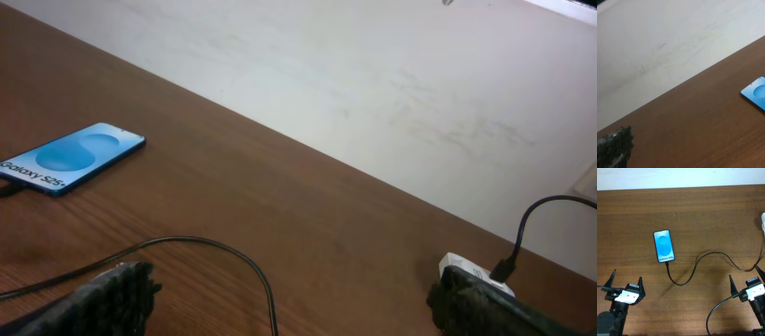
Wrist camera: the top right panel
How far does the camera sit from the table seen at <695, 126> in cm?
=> 39.1 cm.
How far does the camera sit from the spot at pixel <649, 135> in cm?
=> 48.9 cm.
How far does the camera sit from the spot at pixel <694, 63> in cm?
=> 62.3 cm.
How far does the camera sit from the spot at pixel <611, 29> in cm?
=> 56.9 cm.
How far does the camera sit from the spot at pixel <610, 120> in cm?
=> 73.1 cm.
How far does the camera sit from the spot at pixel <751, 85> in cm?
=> 37.0 cm.
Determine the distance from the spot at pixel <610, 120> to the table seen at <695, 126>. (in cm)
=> 48.9 cm.
